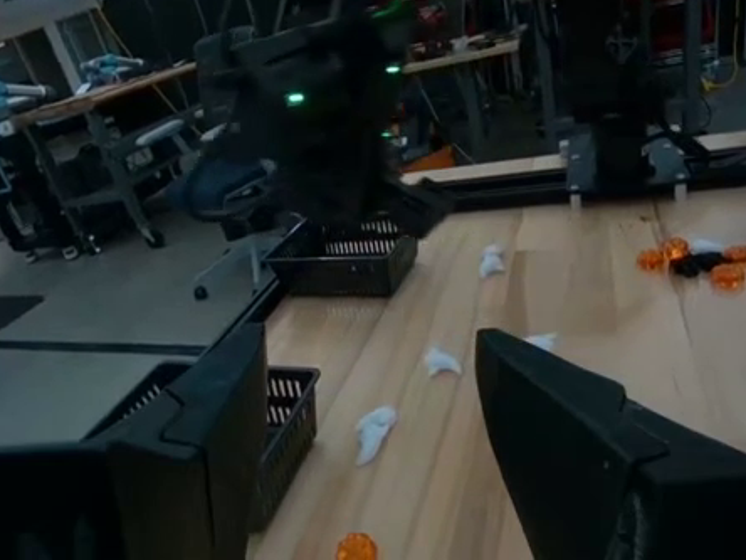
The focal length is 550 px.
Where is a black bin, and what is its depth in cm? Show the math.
Location: (331, 259)
Edges: (267, 258), (415, 258)
Size in pixels = 415 − 267 = 148 px
Physical size ≈ 16.1 cm
Distance from the camera = focal length × physical size / size in pixels = 550 × 16.1 / 148 = 59.8 cm
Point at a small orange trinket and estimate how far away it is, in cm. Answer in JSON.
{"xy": [726, 274], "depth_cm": 44.0}
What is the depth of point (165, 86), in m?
3.575
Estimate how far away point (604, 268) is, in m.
0.509
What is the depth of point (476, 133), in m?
3.065
